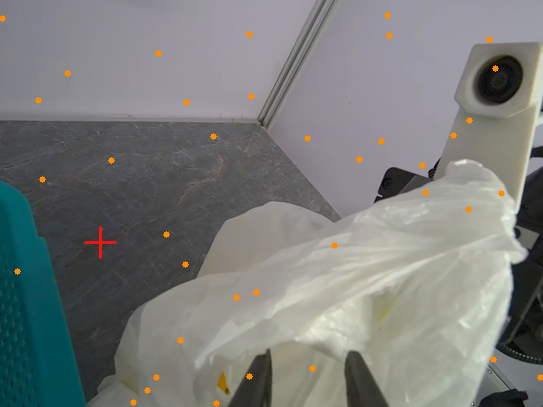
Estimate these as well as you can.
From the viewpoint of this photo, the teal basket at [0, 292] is 8.1 inches away.
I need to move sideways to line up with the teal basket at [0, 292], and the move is 9.1 inches left.
